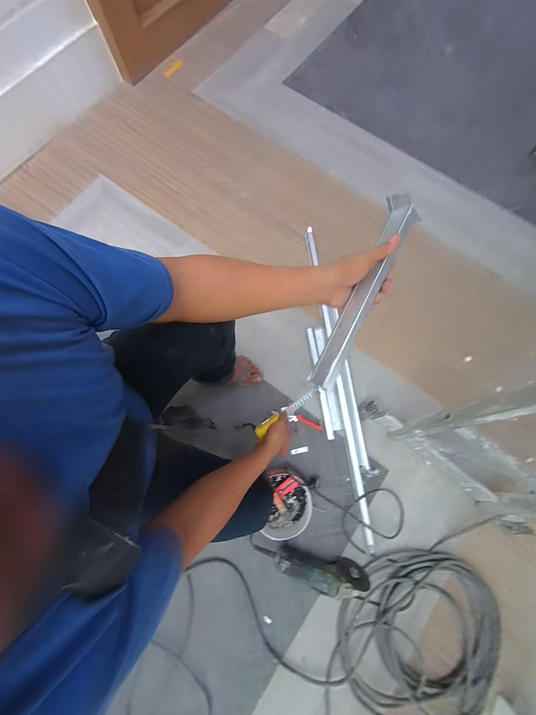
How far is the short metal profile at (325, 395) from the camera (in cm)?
84.9
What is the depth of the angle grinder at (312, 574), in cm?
71.1
